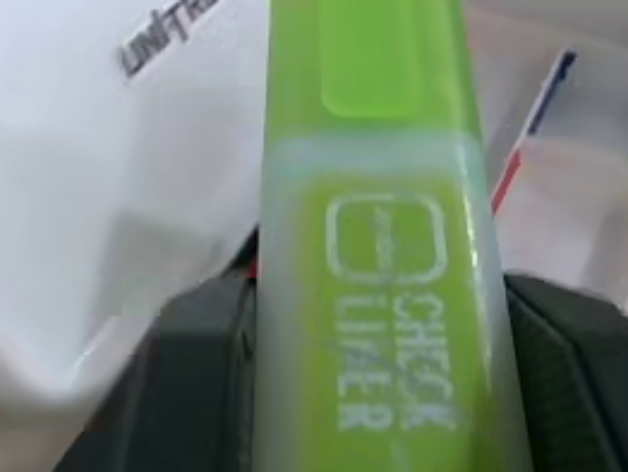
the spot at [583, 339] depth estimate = 3.0 inches
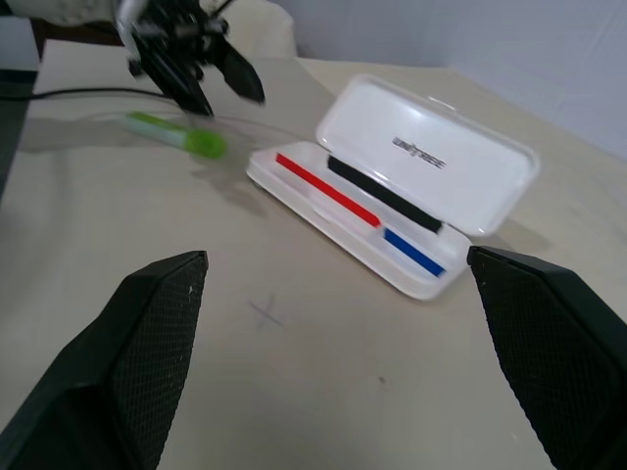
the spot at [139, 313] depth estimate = 2.6 inches
